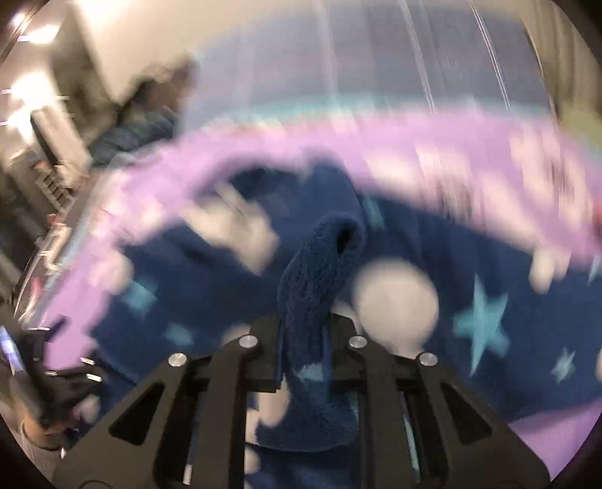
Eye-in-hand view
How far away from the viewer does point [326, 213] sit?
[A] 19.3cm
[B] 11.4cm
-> [A] 19.3cm
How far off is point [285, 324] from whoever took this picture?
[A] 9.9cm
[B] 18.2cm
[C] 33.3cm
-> [A] 9.9cm
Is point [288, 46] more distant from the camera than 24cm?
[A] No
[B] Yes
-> [B] Yes
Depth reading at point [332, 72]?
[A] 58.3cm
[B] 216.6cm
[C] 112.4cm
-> [A] 58.3cm
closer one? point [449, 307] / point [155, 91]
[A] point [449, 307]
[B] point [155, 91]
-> [A] point [449, 307]
